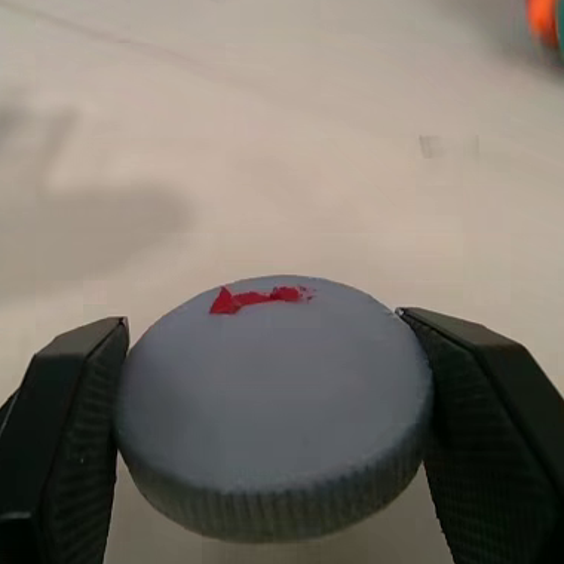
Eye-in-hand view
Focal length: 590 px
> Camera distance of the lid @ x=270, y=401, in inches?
3.1 in from the camera.
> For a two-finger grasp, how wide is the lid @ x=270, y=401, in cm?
Best guess: 4.3 cm.
